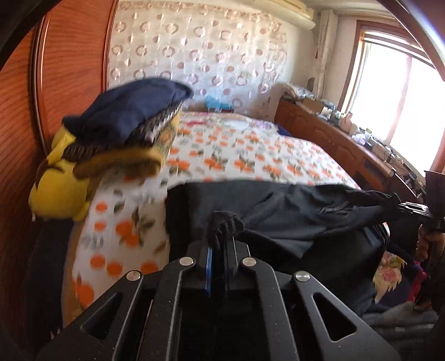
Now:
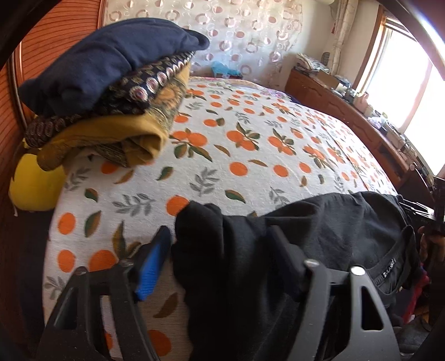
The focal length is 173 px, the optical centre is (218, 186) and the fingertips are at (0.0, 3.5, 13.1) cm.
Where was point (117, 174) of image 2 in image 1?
[134, 182]
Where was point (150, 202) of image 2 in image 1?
[154, 198]
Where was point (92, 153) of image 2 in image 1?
[118, 169]
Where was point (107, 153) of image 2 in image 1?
[127, 170]
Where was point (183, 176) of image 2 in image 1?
[174, 184]
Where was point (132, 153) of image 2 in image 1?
[144, 170]
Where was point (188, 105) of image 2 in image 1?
[179, 141]
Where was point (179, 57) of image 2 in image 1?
[172, 108]
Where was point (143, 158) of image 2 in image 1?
[151, 173]
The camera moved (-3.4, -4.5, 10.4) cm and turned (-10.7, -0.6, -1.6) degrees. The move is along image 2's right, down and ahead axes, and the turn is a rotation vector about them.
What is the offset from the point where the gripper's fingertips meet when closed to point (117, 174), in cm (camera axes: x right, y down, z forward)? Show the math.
In image 1: (134, 182)
Lens distortion: large, but it has little effect on this depth
With the camera's turn undone = (134, 182) rotated by (10.7, 0.6, 1.6) degrees = (135, 147)
Shift in y = 147 − 174 = -27 px
Pixels from centre = 147 − 186 = -39 px
Depth = (focal length × move down − pixels from centre × move ahead) ÷ shift = (173 × (-4.5) − (-39) × 10.4) ÷ (-27) = (-778.5 − (-405.6)) ÷ (-27) = -372.9 ÷ (-27) = 13.8 cm
Right of the camera ≈ -9.2 cm
Down from the camera ≈ -1.1 cm
Offset = (right, down, depth) − fingertips = (-9.2, -1.1, 13.8) − (0.0, 3.5, 13.1) = (-9.2, -4.6, 0.7) cm
Is that point where the fingertips would close? no
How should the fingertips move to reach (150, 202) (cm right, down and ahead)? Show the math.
In image 1: (154, 198)
Lens distortion: small
With the camera's turn undone = (154, 198) rotated by (10.7, 0.6, 1.6) degrees = (156, 164)
Shift in y = 164 − 202 = -38 px
Pixels from centre = 164 − 186 = -22 px
Depth = (focal length × move down − pixels from centre × move ahead) ÷ shift = (173 × (-4.5) − (-22) × 10.4) ÷ (-38) = (-778.5 − (-228.8)) ÷ (-38) = -549.7 ÷ (-38) = 14.5 cm
Right of the camera ≈ -6.0 cm
Down from the camera ≈ 1.4 cm
Offset = (right, down, depth) − fingertips = (-6.0, 1.4, 14.5) − (0.0, 3.5, 13.1) = (-6.0, -2.1, 1.4) cm
Is that point where the fingertips would close? no
